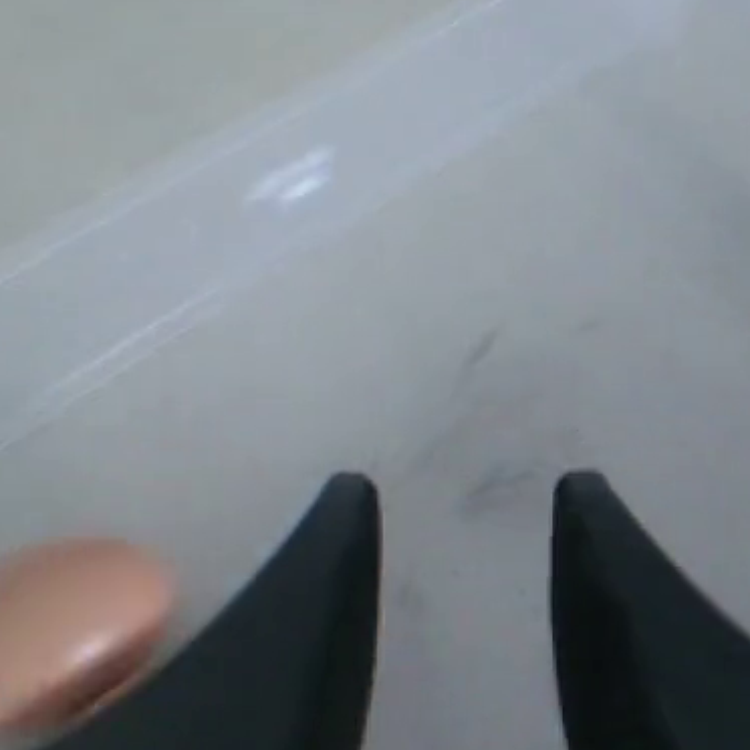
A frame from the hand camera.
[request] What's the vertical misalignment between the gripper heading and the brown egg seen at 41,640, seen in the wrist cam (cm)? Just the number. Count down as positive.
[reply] +9.0
